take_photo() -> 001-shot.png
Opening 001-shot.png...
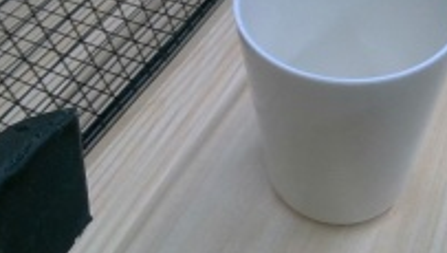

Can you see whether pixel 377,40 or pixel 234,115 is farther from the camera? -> pixel 234,115
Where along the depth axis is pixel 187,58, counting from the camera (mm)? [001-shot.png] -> 278
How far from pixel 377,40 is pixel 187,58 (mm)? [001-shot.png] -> 121
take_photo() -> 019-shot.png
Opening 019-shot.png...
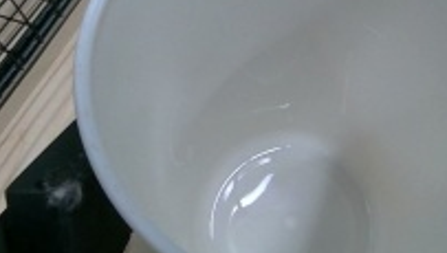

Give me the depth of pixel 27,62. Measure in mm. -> 190
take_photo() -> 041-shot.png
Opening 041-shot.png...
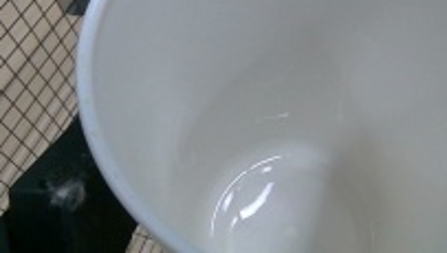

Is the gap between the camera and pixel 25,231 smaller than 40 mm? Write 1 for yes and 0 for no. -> 0
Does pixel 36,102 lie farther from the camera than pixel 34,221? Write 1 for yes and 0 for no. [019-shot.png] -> 1
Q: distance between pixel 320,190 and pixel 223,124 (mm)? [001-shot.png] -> 80
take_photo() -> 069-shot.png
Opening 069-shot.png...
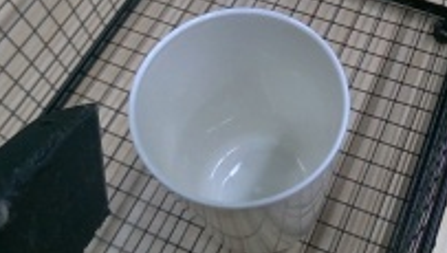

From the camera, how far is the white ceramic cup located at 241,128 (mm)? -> 252
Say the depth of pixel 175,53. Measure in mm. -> 176
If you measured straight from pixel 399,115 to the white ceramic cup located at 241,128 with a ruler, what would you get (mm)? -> 90
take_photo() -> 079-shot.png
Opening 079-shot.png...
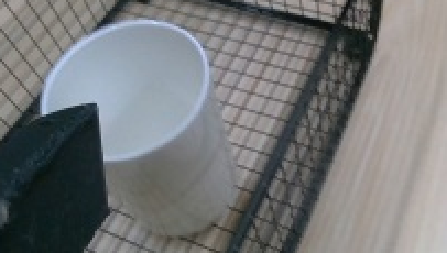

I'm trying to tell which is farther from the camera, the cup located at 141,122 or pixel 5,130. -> pixel 5,130
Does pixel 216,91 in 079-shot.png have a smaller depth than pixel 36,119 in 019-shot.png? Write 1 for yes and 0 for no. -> 0
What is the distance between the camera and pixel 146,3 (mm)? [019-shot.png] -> 69
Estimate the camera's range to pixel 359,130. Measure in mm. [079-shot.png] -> 298
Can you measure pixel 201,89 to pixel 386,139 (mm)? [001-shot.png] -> 134
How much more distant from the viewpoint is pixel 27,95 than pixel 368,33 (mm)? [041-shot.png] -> 290
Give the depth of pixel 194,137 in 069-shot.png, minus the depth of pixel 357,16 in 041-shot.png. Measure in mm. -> 142
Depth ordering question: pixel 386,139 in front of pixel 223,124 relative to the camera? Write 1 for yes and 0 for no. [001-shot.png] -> 1
